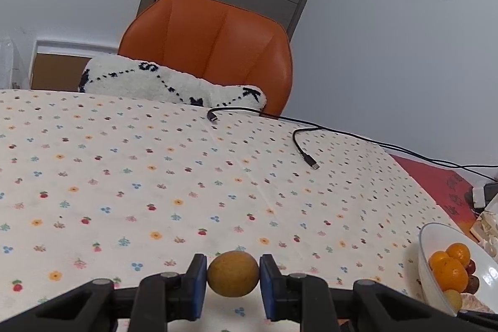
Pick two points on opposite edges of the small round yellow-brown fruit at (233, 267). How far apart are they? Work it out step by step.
Physical span: about 2.3 cm
Opposite edges: (233, 251), (233, 297)
Span in pixels = 297 - 251 = 46 px
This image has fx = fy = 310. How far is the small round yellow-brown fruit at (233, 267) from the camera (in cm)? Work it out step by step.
Distance = focal length * physical span / span in pixels = 310 * 2.3 / 46 = 15.5 cm
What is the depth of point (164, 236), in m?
0.222
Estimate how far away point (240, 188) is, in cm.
31.1
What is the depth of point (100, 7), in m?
1.214
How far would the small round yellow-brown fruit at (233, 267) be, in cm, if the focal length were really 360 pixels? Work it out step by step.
Distance = focal length * physical span / span in pixels = 360 * 2.3 / 46 = 18.0 cm
